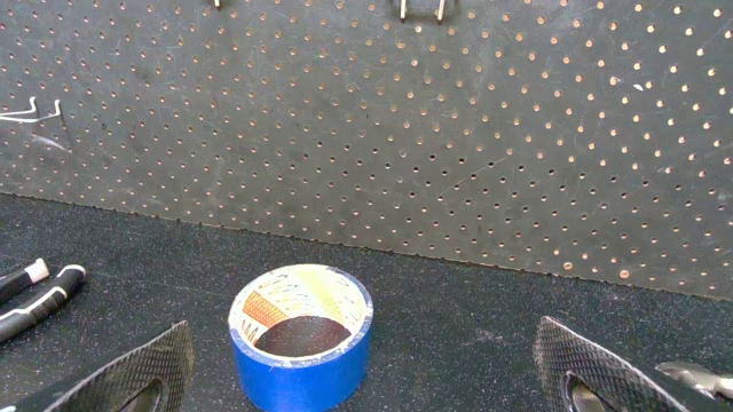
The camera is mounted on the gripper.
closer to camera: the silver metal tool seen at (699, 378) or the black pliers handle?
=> Should be the silver metal tool.
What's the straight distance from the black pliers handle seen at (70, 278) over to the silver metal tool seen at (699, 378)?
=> About 47.6 centimetres.
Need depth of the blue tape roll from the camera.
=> The depth is 21.5 centimetres.
